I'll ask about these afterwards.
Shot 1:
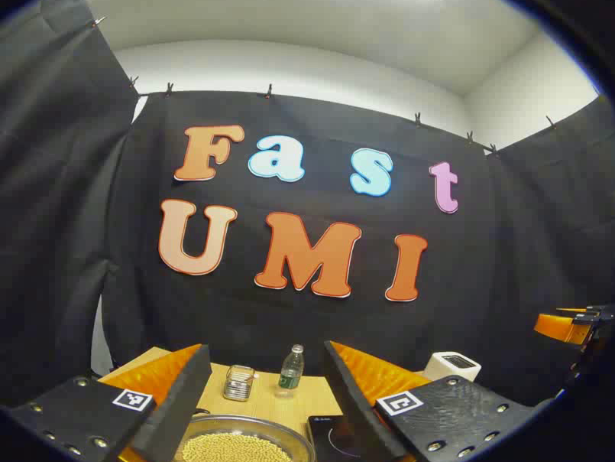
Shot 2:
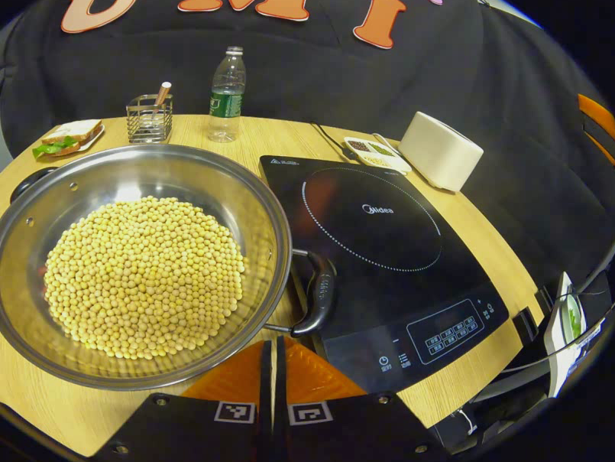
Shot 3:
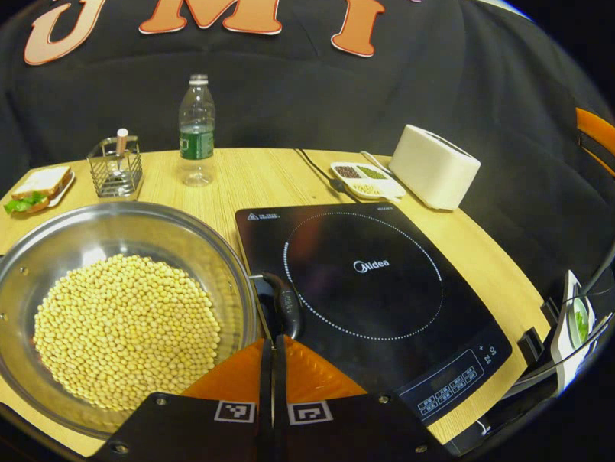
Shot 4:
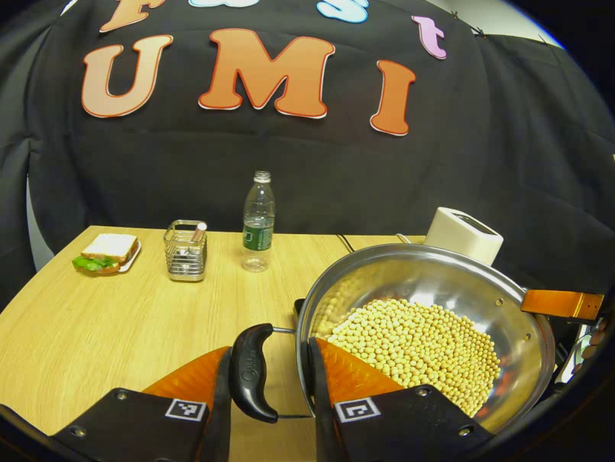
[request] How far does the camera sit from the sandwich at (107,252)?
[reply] 37.5 centimetres
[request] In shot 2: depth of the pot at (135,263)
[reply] 17.8 centimetres
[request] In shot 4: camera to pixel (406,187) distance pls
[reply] 81.4 centimetres
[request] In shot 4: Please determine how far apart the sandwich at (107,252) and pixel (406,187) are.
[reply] 90.8 centimetres
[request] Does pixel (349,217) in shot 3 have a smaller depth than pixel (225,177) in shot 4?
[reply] yep
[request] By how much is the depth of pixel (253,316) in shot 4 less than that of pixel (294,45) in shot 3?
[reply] 7.4 centimetres
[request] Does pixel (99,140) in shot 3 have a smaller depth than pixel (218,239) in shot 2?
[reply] nope
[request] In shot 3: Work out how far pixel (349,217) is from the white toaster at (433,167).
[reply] 29.3 centimetres
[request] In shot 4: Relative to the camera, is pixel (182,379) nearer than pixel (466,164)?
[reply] yep
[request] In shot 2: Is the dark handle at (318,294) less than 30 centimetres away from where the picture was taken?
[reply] yep
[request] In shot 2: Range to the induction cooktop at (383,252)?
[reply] 24.4 centimetres
